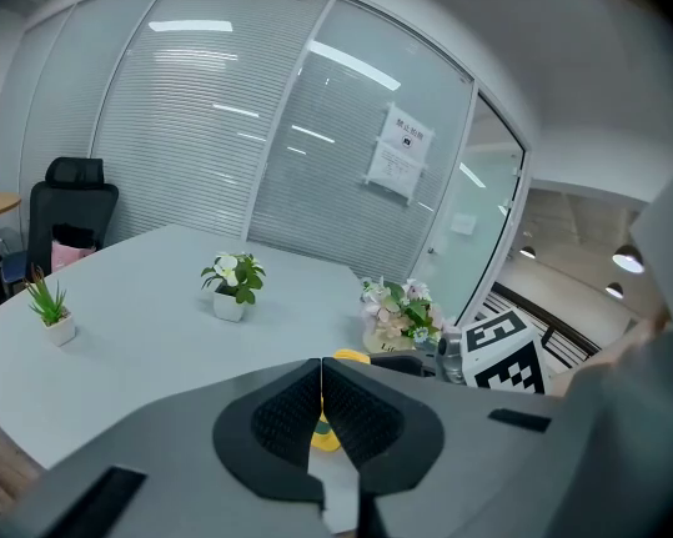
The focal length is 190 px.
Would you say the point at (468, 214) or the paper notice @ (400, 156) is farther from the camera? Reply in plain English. Of the point at (468, 214) and the paper notice @ (400, 156), the one farther from the camera is the point at (468, 214).
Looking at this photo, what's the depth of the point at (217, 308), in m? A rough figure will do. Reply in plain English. The point at (217, 308) has a depth from the camera of 0.34 meters.
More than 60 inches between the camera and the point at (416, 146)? No.
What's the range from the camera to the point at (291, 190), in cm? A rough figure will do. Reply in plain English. Seen from the camera, the point at (291, 190) lies at a depth of 90 centimeters.
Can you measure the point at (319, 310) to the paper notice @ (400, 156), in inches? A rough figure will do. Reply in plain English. Measured in 3D, the distance from the point at (319, 310) to the paper notice @ (400, 156) is 38 inches.
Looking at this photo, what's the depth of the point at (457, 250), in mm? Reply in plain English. The point at (457, 250) lies at roughly 1427 millimeters from the camera.
